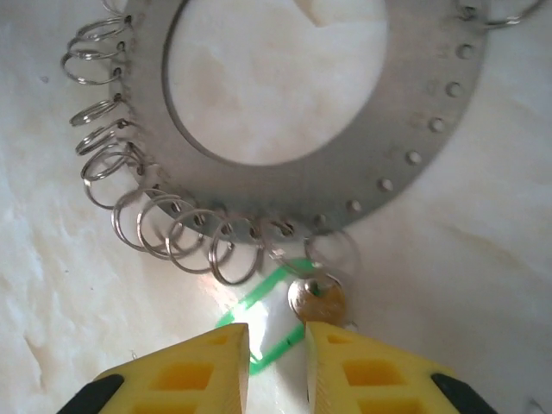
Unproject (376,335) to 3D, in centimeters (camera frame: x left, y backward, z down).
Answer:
(-3.1, -10.4, 3.8)

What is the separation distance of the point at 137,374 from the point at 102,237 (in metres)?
0.093

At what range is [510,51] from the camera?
3.84 inches

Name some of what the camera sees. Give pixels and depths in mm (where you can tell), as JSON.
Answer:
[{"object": "keyring", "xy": [319, 112]}, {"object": "small brassy key", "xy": [317, 299], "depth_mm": 110}]

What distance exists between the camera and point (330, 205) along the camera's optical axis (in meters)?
0.112

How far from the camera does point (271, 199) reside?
0.389ft

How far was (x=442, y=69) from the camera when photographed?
0.339ft

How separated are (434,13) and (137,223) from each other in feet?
0.424

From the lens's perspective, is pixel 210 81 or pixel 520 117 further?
pixel 210 81

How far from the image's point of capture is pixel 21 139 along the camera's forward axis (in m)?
0.165

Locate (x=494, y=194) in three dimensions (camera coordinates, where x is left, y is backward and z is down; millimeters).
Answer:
(-62, -96, -5)

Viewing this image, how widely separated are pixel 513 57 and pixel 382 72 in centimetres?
3.6

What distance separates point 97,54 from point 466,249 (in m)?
0.168

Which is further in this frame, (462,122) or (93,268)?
(93,268)

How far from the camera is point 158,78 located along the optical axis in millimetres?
140

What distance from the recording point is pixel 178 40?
0.138 metres

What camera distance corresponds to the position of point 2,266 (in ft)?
0.533
